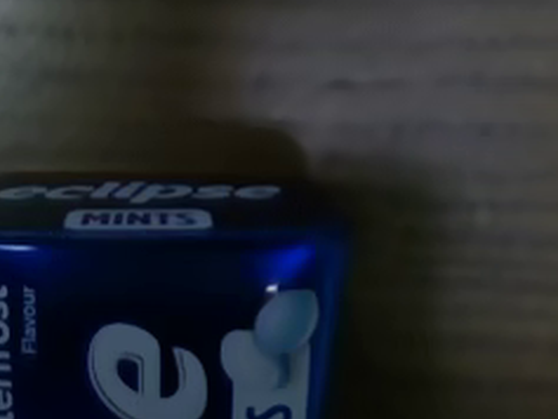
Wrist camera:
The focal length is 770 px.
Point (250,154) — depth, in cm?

It's roughly 9.0 cm from the lens.

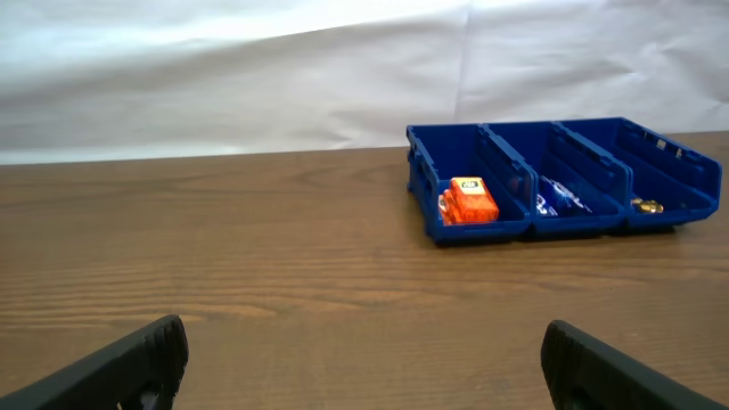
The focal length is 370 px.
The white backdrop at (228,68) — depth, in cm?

It's roughly 52.6 cm from the lens.

